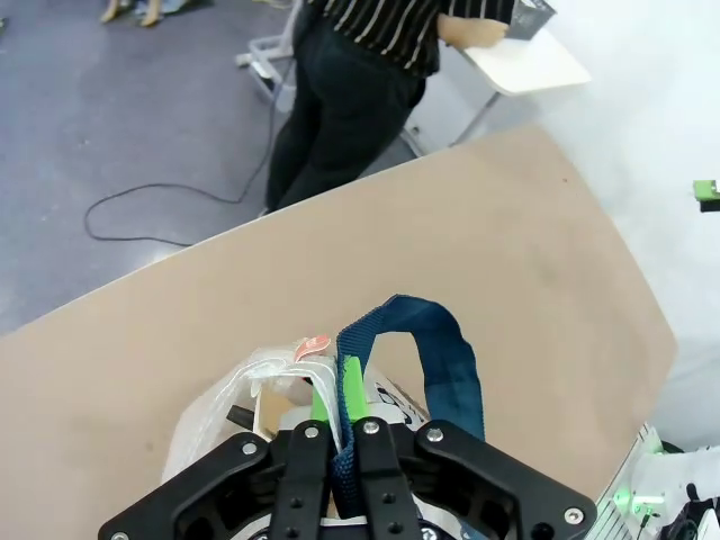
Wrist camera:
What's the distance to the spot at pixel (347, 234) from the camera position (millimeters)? Around 496 millimeters
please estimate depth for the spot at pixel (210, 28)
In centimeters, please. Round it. Around 173 centimeters
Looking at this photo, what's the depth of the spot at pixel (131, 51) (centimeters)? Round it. Around 150 centimeters
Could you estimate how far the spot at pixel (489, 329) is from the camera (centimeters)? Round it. Around 52 centimeters
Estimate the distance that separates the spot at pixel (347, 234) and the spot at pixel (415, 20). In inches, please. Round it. Around 18 inches
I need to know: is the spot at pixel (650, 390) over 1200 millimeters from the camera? Nope
